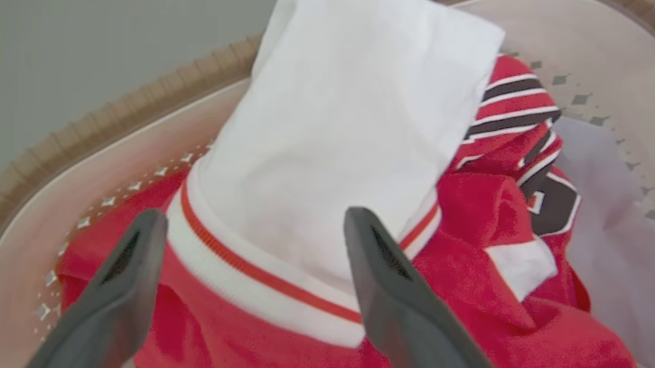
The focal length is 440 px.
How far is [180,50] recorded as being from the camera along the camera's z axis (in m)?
0.30

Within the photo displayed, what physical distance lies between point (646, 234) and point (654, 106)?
0.06 meters

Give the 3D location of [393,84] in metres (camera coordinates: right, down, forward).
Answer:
(0.020, -0.031, 0.145)

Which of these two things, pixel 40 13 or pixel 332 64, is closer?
pixel 332 64

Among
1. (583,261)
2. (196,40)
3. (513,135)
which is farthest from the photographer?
(196,40)

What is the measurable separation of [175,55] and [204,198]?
0.712 ft

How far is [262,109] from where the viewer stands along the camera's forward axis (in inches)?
5.05

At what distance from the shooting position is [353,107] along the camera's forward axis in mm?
140

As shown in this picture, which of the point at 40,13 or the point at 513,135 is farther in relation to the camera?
the point at 40,13

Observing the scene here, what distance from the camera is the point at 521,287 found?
188 mm

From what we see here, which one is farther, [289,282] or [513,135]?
[513,135]

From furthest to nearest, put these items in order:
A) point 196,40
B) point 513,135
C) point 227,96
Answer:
1. point 196,40
2. point 513,135
3. point 227,96

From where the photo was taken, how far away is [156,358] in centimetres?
13.5

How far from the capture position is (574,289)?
0.795 feet

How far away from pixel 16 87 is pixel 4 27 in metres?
0.05

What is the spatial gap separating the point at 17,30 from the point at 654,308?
413 millimetres

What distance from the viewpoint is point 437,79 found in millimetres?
151

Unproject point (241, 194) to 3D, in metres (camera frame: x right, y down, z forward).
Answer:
(-0.025, 0.003, 0.127)

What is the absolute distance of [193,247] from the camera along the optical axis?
124 millimetres

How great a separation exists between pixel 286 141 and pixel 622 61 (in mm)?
157

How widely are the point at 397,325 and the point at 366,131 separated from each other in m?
0.07

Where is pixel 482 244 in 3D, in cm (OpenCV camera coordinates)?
(5.8, 2.3, 18.1)

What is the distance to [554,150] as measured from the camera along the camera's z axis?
222 mm
